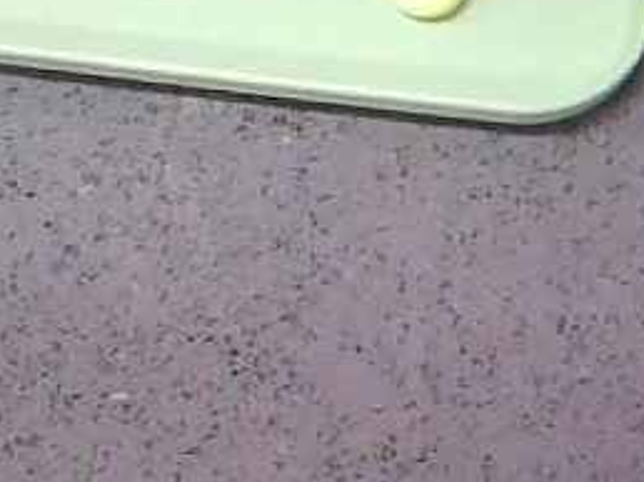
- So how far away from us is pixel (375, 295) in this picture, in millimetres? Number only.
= 315
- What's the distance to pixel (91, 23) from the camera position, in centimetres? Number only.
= 35.5
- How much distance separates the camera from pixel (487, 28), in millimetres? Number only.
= 347
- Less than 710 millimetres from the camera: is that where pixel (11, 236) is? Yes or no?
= Yes
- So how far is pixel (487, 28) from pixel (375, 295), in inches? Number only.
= 3.4
